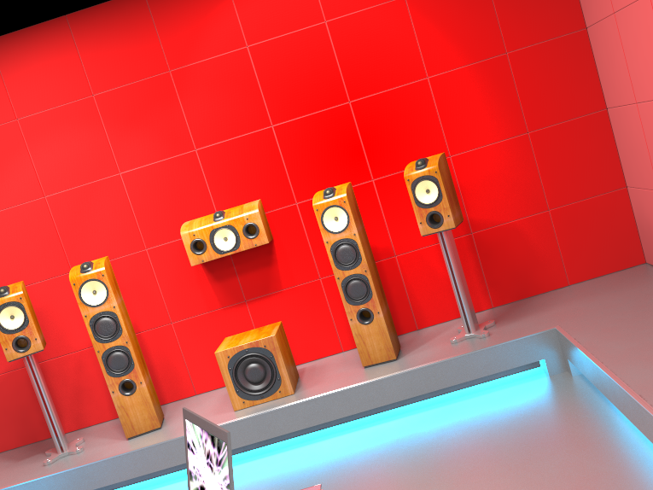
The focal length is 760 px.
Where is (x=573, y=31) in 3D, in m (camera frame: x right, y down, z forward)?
(1.49, -1.29, 4.56)

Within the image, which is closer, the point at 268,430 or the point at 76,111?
the point at 268,430

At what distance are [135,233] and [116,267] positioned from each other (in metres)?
0.25

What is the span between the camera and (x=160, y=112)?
473cm

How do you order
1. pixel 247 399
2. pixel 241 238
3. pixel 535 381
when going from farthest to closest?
pixel 241 238, pixel 247 399, pixel 535 381

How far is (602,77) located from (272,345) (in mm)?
2532

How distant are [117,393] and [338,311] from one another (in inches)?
55.9

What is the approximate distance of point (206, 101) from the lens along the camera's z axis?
4705mm

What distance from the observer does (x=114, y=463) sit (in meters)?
4.18

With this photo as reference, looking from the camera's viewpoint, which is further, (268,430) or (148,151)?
(148,151)

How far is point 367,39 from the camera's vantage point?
4617 millimetres

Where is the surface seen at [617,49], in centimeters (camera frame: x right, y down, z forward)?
(161, -108, 416)

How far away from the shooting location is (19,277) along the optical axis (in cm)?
489

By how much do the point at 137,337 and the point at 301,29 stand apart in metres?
2.20

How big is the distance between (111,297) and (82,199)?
0.82 metres

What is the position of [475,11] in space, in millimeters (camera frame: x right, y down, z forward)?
(897, -1408, 4567)

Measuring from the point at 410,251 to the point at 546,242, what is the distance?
86 centimetres

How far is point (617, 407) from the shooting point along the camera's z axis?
3.13 metres

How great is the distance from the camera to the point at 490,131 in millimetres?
4649

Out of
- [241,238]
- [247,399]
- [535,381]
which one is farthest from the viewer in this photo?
[241,238]

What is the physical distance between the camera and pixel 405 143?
4.68 metres

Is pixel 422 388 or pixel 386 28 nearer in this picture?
pixel 422 388

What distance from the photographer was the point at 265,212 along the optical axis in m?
4.77
